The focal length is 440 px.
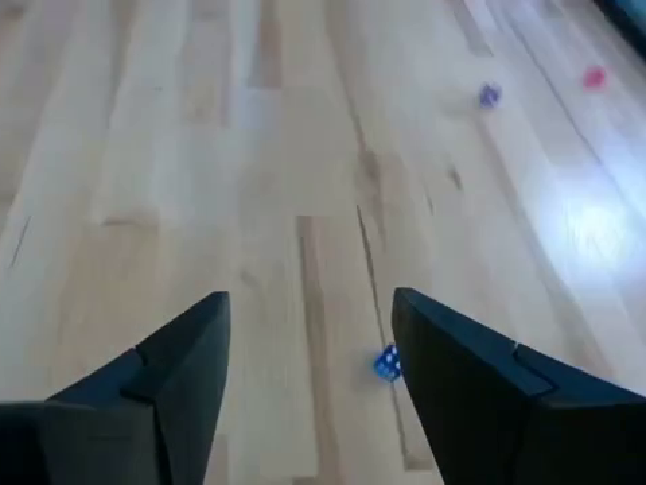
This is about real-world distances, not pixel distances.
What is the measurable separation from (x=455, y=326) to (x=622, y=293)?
11.56 inches

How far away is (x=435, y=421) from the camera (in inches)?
3.44

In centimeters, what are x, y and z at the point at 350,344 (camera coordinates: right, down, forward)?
(1.5, 5.7, 25.1)

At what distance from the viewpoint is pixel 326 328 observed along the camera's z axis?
0.253 m

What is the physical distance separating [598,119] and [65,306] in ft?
1.548

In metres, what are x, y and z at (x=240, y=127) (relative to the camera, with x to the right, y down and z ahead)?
(-0.063, -0.087, 0.327)

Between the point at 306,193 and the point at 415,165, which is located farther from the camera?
the point at 415,165

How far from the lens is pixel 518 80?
443 millimetres

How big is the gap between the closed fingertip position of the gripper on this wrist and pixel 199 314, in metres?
0.033

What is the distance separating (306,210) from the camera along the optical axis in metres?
0.297

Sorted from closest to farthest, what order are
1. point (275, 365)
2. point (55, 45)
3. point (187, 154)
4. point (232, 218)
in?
point (275, 365) < point (232, 218) < point (187, 154) < point (55, 45)

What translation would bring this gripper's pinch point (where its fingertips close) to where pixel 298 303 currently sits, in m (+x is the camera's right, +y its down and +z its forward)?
(-0.014, 0.018, 0.148)

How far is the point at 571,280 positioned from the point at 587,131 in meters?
0.178

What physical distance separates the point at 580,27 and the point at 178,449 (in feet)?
2.080

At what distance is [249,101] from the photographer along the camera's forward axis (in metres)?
0.346

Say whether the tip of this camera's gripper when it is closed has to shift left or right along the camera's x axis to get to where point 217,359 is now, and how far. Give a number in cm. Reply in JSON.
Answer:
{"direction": "left", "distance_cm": 2.1}

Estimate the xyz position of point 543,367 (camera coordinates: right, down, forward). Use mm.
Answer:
(33, 19, 70)

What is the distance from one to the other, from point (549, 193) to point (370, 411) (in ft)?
0.772

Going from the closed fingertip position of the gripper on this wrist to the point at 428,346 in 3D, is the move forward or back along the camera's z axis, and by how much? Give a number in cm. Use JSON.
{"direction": "back", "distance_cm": 2.1}

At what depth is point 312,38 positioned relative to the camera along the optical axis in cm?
41.3

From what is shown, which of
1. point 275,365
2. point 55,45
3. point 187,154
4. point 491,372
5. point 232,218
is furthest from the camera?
point 55,45

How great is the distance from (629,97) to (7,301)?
56.4cm

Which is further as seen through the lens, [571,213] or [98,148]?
[571,213]

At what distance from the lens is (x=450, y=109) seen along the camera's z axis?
394 mm

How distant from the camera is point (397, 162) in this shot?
1.125 ft

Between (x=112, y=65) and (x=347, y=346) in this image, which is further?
(x=112, y=65)

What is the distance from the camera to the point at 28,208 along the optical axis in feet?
0.820
